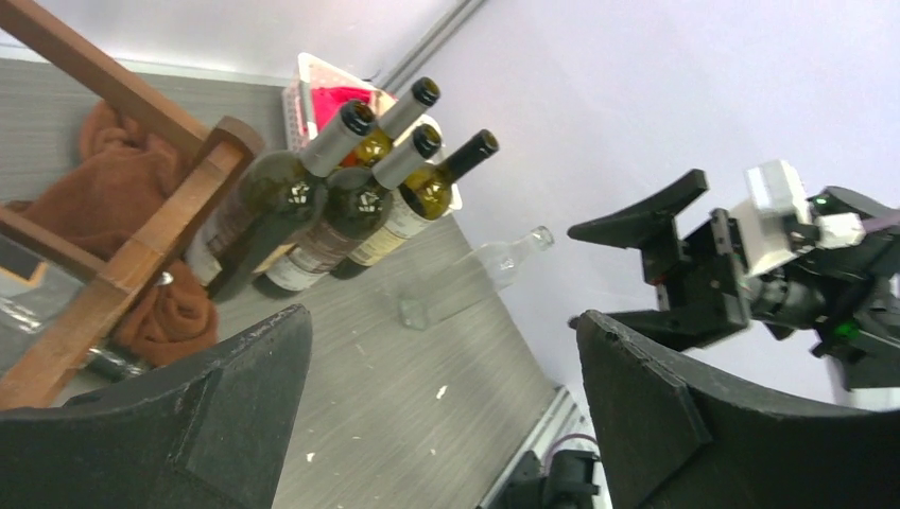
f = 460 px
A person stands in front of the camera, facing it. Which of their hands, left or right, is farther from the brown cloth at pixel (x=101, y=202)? Left.
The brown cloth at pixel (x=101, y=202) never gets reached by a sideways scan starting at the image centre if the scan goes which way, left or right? Right.
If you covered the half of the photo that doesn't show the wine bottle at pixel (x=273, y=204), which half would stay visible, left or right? Left.
